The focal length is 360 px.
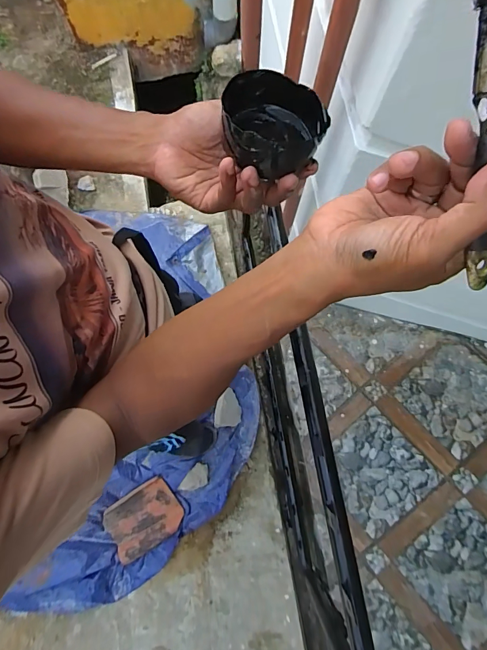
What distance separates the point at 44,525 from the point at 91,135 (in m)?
0.317

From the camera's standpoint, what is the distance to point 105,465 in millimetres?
292

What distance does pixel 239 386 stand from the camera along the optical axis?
1302mm

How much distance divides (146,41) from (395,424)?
205.8 centimetres

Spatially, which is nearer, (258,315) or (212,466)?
(258,315)

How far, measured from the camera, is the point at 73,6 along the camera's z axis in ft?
5.238

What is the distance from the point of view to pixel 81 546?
1247mm

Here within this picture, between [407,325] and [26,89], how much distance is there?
1.292 metres

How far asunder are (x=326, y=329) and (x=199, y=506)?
2.524ft

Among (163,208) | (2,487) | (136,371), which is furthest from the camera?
(163,208)

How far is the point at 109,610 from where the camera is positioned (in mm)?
1223

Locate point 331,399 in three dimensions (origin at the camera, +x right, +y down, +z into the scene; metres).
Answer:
(0.316, 0.266, 1.312)

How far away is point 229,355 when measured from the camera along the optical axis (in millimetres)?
284

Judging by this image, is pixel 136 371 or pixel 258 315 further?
pixel 136 371

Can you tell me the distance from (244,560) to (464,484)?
0.760 meters

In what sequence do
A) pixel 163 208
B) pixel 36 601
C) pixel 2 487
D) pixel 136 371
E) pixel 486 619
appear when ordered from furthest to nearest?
pixel 163 208 > pixel 36 601 > pixel 486 619 > pixel 136 371 > pixel 2 487

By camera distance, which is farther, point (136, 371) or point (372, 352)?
point (372, 352)

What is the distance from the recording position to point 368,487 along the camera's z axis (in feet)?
3.987

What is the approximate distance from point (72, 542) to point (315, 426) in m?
1.082

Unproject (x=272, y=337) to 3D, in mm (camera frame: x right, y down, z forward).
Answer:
(21, 10, 268)

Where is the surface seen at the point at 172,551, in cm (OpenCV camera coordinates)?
(-23.5, 74.6, 120.4)

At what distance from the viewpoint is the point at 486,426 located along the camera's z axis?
121.6 centimetres

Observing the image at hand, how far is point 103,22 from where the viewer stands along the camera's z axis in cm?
167.2
